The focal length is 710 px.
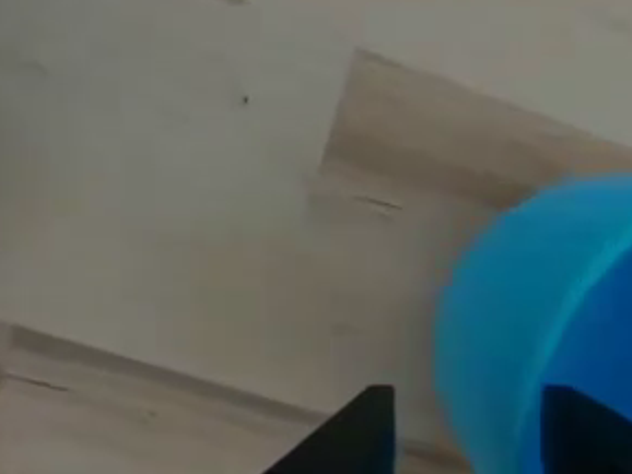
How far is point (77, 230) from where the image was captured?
0.619ft

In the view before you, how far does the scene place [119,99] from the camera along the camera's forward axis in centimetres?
18.6

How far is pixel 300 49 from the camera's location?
18.4 cm

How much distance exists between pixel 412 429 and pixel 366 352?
26 mm

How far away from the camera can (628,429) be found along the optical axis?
81 millimetres

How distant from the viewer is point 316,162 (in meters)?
0.186

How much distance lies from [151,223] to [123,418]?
5.3 cm

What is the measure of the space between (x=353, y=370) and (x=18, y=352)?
87 millimetres

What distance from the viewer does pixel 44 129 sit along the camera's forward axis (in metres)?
0.187

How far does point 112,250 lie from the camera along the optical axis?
189 mm

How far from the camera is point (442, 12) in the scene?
0.600 ft

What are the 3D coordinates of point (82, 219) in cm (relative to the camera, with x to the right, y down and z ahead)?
(-5.8, -0.4, 18.8)

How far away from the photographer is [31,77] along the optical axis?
186 millimetres

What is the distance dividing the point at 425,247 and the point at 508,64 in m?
0.052

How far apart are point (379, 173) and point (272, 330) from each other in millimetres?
50

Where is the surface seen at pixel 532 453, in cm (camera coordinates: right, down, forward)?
(3.1, 3.1, 9.6)

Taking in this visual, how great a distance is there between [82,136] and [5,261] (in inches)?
1.47

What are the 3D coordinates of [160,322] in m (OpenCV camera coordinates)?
(-0.040, 0.023, 0.190)
